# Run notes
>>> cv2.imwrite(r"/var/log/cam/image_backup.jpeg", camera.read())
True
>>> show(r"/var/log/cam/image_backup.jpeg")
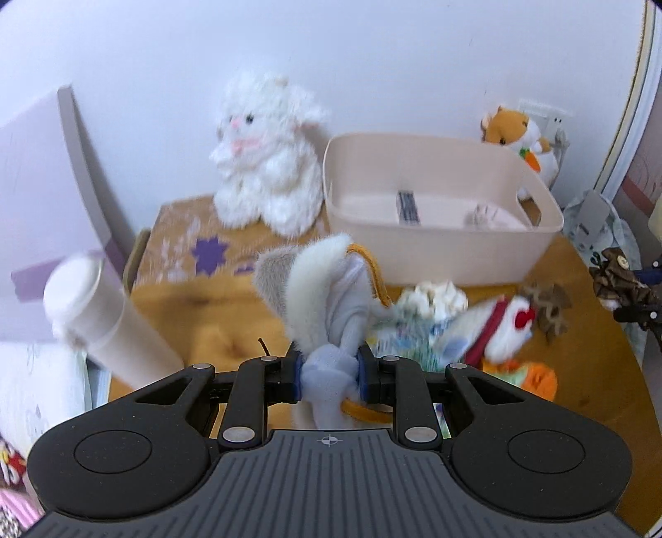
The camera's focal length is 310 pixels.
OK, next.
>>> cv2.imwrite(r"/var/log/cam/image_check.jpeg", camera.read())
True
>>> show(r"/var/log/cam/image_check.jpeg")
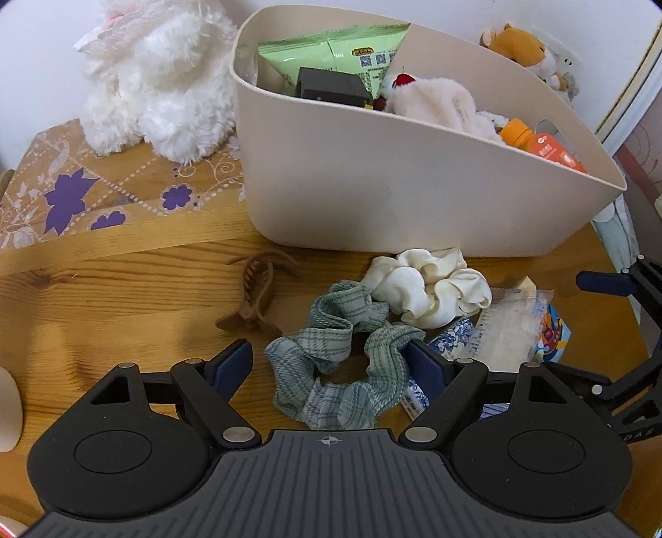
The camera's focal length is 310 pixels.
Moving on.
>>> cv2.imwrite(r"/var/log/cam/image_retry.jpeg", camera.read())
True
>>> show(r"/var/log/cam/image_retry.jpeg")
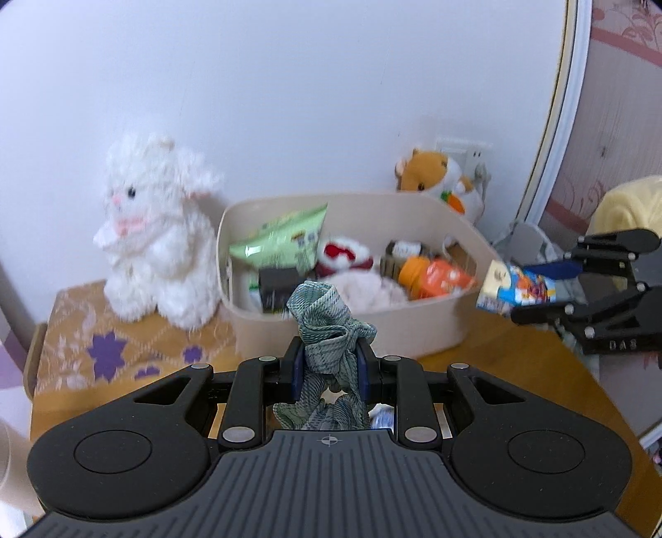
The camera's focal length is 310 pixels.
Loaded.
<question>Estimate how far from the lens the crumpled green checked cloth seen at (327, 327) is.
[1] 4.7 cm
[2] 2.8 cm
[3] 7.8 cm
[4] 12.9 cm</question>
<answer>4</answer>
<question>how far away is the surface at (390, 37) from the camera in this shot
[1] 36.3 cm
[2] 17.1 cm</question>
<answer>1</answer>
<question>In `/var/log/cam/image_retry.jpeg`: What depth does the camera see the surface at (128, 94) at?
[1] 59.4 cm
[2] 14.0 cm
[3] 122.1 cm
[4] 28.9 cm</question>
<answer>4</answer>
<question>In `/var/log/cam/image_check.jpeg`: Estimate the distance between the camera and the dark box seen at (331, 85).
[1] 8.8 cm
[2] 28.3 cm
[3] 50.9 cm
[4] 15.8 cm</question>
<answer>4</answer>
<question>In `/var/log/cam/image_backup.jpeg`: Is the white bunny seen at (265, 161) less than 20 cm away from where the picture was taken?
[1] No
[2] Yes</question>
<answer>1</answer>
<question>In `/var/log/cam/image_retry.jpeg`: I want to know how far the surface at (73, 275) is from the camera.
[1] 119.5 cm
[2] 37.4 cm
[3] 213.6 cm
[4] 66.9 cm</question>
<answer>2</answer>
